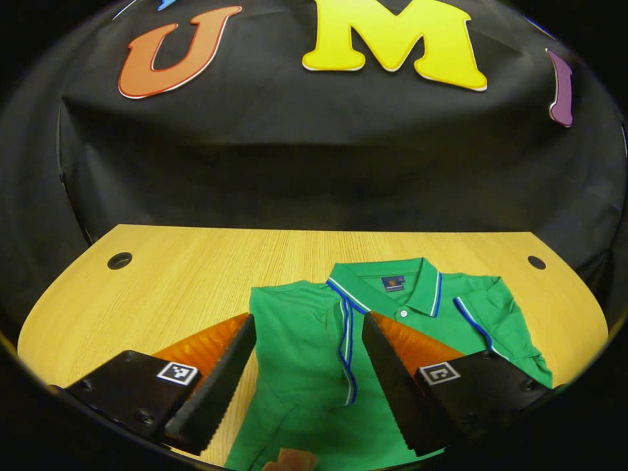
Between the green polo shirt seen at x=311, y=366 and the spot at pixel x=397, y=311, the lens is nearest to the green polo shirt seen at x=311, y=366.
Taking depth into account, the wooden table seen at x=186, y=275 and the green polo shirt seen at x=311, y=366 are 23.1 cm apart.
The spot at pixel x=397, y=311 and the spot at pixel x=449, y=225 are 29.0 cm apart.
